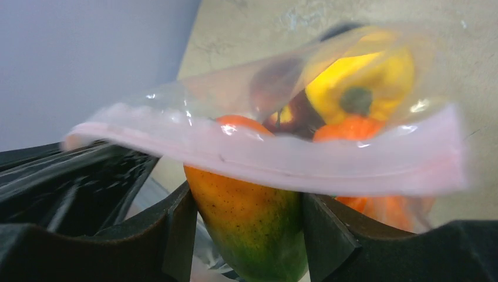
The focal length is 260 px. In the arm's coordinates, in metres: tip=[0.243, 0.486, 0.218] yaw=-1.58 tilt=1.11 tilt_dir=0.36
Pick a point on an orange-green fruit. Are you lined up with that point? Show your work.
Orange-green fruit: pixel (249, 211)
Going straight down, the gripper lands at: (349, 189)
Offset right in the image ≈ 0.021 m (as if seen from straight overhead; perspective puts the point's pixel left of the landing spot)
Offset up in the image ≈ -0.010 m
Image right, in the arm's axes = (cos(yaw), sin(yaw)) = (cos(-1.58), sin(-1.58)) = (-0.009, -1.000)
Image up, in the arm's axes = (-sin(yaw), cos(yaw)) = (1.000, -0.009)
Move = offset right × image right + offset up × image up = 0.021 × (-0.009, -1.000) + (-0.010) × (1.000, -0.009) = (-0.010, -0.021) m
Goal = tip + move = (0.243, 0.486) + (-0.010, -0.021) = (0.233, 0.465) m
Distance to move = √((-0.010)² + (-0.021)²) = 0.023 m
Lined up (within 0.02 m)? 0.023 ≥ 0.02, so no
